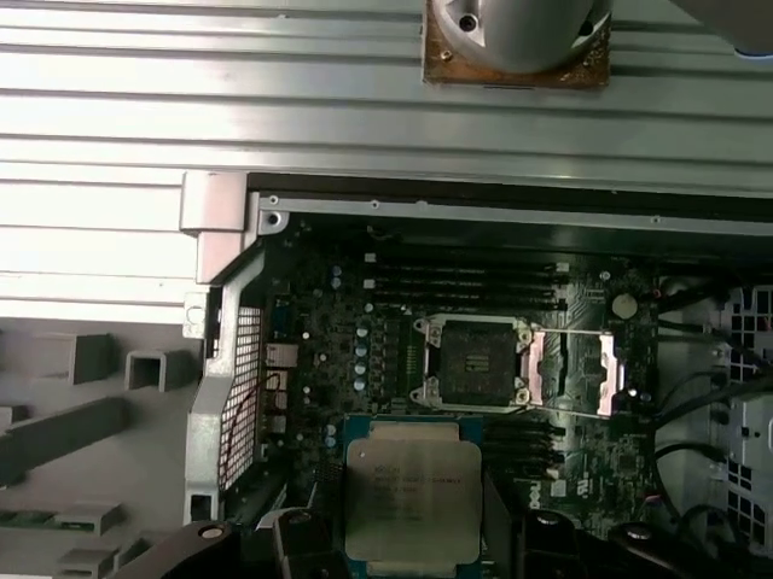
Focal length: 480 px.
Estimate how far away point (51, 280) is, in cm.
40.7
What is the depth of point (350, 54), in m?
0.41
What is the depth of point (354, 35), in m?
0.41
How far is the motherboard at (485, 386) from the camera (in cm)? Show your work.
Actual size ≈ 29.9 cm
Edge pixels: (266, 367), (651, 401)
Size in pixels = sqrt((651 - 266)^2 + (401 - 367)^2) = 386 px
Distance from the camera = focal length * actual size / size in pixels = 480 * 29.9 / 386 = 37.2 cm
